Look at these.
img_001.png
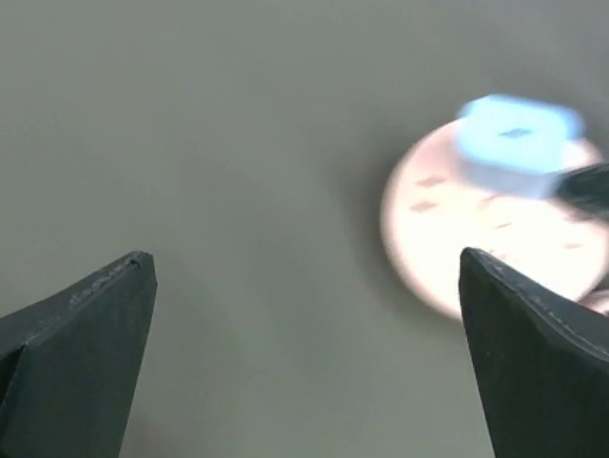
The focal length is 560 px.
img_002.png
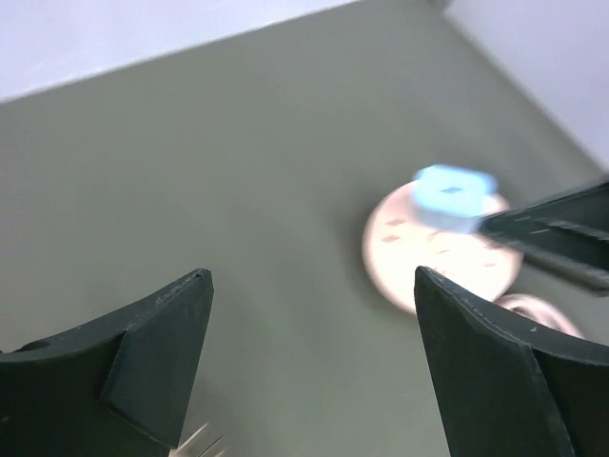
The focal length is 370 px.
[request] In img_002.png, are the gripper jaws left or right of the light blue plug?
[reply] left
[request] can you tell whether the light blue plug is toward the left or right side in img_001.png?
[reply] right
